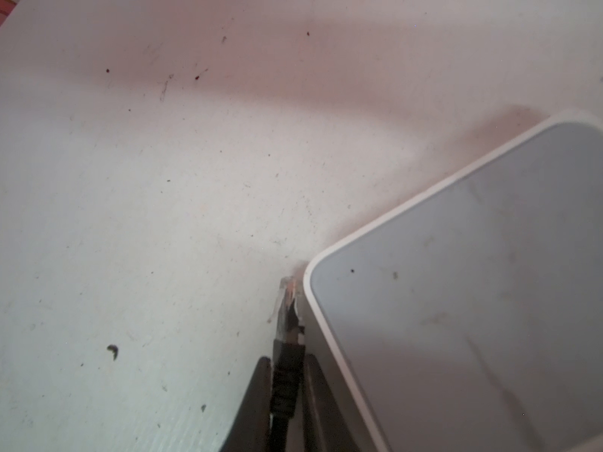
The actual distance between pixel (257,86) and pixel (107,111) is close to 12.1 cm.
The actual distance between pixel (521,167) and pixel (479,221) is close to 2.1 cm.
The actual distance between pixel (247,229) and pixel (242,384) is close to 6.3 cm.
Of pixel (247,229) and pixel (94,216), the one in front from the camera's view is pixel (247,229).
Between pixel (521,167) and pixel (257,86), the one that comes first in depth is pixel (521,167).
